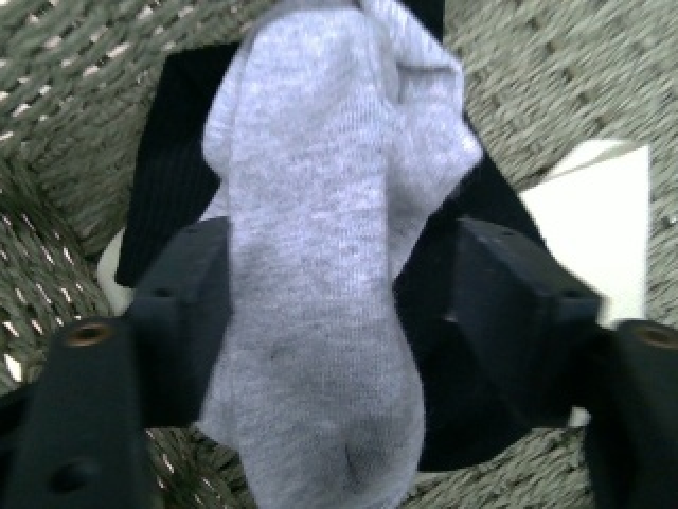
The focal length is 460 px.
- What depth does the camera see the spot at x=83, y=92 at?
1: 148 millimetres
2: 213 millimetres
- 1
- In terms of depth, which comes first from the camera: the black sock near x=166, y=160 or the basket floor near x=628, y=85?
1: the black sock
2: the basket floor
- 1
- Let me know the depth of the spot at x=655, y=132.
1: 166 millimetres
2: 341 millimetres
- 1
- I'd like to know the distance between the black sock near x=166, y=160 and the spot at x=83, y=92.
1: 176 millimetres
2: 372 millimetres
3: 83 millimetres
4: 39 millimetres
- 4
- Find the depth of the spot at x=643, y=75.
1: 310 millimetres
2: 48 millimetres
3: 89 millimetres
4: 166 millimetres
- 4
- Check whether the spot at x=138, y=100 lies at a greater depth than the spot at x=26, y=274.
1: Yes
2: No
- 1
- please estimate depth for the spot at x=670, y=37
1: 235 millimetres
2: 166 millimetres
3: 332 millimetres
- 2
